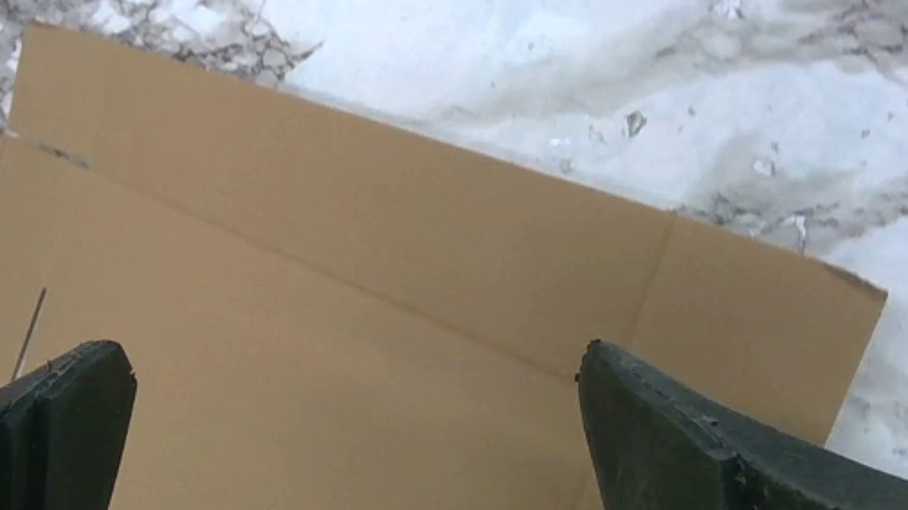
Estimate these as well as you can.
the box at (355, 285) forward separation from the jaw tips along the gripper's axis = 9.8 cm
